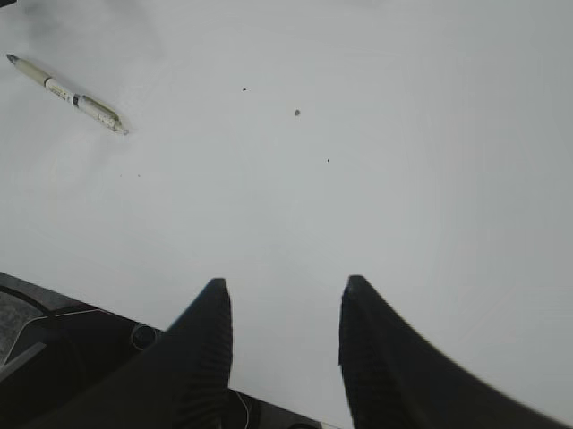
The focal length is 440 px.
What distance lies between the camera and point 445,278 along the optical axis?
0.40m

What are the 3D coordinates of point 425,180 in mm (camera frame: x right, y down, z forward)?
(132, -16, 422)

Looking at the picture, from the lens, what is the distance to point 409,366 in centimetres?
7.6

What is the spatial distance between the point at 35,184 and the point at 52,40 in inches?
6.03

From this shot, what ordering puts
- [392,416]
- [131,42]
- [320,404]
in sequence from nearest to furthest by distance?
1. [392,416]
2. [320,404]
3. [131,42]

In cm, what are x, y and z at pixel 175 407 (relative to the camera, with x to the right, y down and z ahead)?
(-1.6, 3.0, 6.4)

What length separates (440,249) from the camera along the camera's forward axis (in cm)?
40.5

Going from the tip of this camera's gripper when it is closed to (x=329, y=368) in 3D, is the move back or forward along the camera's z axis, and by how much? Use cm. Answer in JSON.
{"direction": "forward", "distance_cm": 25.7}

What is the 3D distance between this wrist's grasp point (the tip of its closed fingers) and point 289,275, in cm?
28.0

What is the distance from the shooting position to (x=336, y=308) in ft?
1.28

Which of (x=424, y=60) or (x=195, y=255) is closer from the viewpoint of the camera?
(x=195, y=255)

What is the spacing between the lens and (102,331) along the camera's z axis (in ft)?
3.17

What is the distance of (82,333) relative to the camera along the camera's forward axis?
949 mm

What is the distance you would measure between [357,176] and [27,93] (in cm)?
33.5

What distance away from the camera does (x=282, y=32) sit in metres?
0.46

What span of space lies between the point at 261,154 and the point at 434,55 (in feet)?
0.68

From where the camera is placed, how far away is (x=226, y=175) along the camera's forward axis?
1.379ft

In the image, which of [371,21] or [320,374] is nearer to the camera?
[320,374]

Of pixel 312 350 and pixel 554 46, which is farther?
pixel 554 46

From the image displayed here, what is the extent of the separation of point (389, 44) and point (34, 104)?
14.22 inches

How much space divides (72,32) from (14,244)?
0.22 meters

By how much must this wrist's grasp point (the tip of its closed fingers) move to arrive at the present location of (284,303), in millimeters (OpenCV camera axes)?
(-3, 69, 270)

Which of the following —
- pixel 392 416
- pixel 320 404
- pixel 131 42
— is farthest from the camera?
pixel 131 42

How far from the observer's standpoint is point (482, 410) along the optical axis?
63 millimetres

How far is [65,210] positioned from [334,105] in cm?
27.5

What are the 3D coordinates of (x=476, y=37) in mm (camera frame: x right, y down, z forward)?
(197, -167, 463)

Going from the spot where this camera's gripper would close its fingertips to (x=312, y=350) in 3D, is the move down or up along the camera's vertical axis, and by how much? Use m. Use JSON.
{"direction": "down", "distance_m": 0.107}
